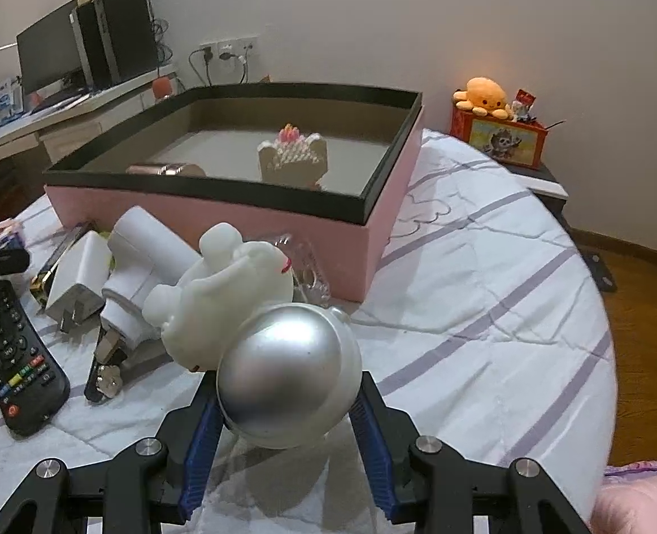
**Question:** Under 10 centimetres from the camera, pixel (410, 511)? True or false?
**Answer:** True.

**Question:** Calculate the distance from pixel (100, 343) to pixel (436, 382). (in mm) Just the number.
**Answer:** 155

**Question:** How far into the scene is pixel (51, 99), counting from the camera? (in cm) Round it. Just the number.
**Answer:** 113

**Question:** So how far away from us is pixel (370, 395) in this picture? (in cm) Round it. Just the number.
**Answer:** 10

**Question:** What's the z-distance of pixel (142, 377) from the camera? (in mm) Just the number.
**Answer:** 141

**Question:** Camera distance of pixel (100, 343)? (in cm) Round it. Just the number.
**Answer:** 14

